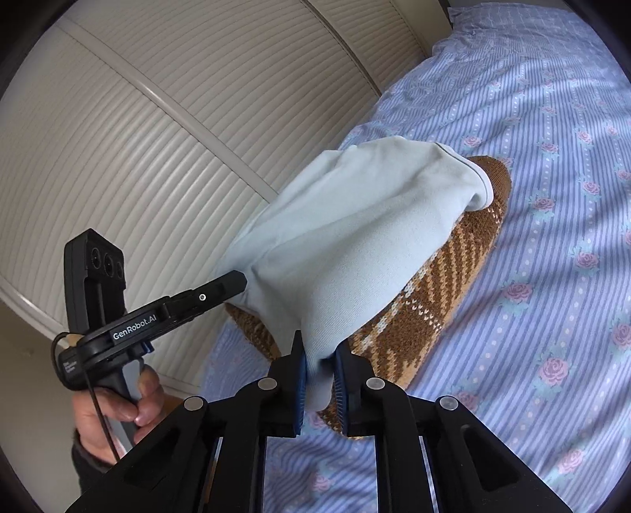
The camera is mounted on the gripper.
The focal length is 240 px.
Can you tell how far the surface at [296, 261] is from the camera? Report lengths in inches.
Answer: 5.3 in
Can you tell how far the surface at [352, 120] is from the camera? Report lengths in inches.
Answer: 41.5 in
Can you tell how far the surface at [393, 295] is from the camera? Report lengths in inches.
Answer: 4.2 in
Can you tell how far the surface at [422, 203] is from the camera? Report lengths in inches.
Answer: 4.4 in
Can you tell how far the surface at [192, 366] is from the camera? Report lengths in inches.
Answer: 34.1 in
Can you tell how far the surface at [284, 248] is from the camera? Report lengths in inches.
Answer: 6.0 in
